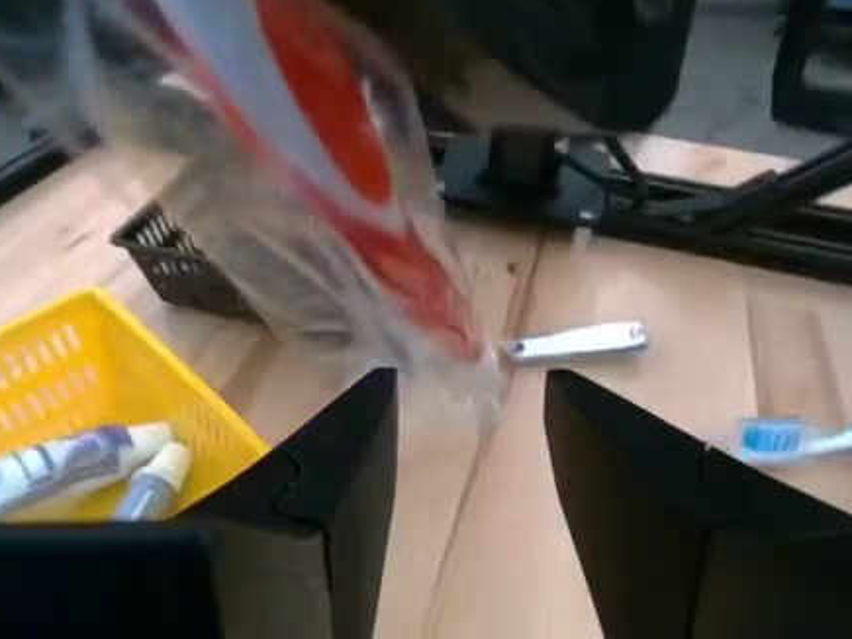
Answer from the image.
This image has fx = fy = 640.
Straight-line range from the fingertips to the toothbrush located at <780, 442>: two hundred fifty-eight millimetres.
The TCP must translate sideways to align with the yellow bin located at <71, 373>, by one hundred eighty-three millimetres to the left.
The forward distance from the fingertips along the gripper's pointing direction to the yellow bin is one hundred eighty-three millimetres.
